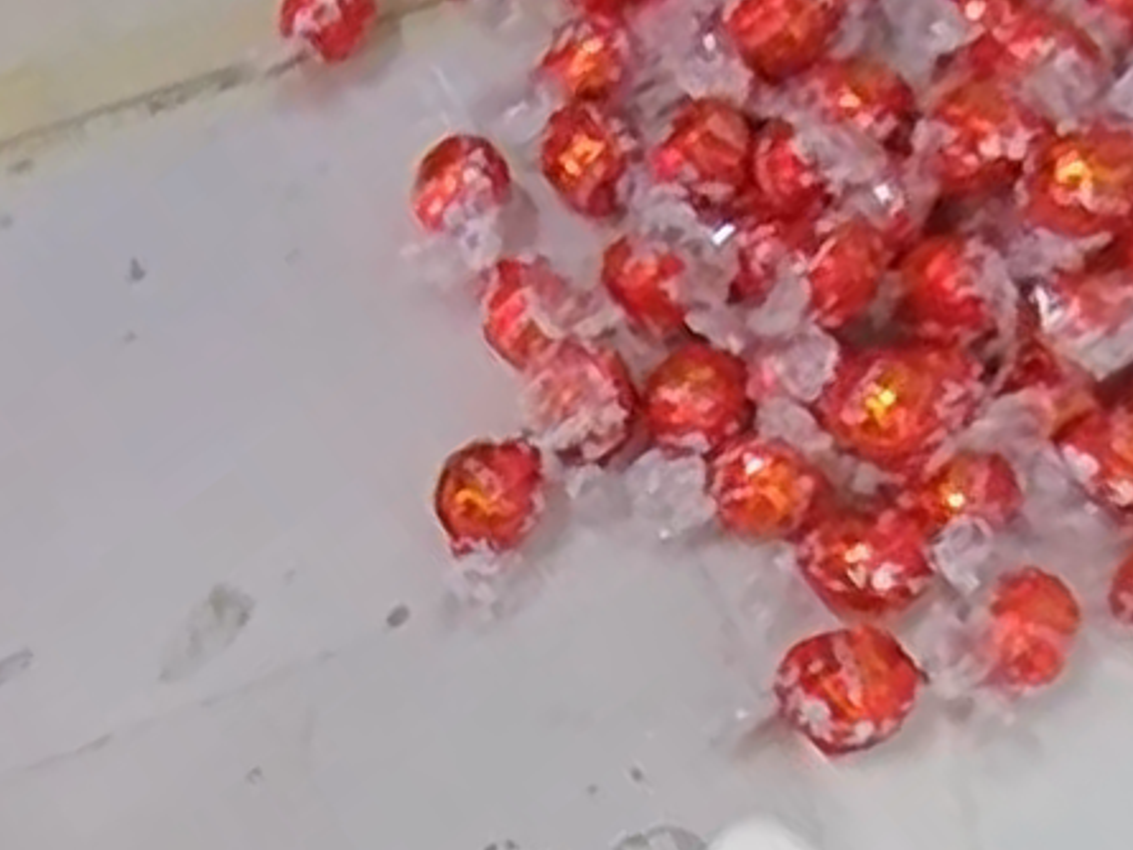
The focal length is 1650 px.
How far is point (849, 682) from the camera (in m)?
0.40
